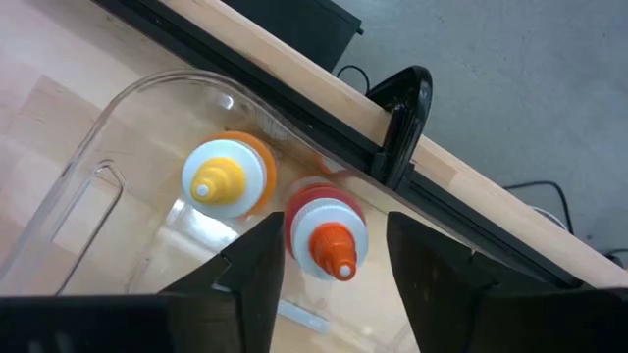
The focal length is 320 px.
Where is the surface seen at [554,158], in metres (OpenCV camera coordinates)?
(0.867, -0.061, 1.125)

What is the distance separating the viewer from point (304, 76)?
20.4 centimetres

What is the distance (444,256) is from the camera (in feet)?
0.245

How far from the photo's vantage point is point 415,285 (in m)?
0.089

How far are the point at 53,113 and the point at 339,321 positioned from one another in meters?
0.224

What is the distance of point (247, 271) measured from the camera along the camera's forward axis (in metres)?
0.066

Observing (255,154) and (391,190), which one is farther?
(391,190)

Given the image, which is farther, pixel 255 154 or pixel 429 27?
pixel 429 27

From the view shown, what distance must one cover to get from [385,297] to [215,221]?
125 mm

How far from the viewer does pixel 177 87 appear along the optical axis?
0.196 meters

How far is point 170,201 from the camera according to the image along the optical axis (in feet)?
0.657

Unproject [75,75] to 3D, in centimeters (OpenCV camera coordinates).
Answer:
(-14.3, -6.0, 19.1)

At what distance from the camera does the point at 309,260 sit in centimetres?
10.7

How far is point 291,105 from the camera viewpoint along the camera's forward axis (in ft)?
0.621

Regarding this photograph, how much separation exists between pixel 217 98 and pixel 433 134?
39.73 inches

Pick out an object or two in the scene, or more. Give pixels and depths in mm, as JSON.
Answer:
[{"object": "yellow-tipped bottle", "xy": [224, 180], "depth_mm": 98}, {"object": "orange-tipped bottle", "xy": [327, 235], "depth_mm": 102}, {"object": "black frame rail", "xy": [295, 108], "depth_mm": 189}]

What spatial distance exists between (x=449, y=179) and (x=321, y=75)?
0.111 metres

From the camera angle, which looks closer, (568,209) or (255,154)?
(255,154)
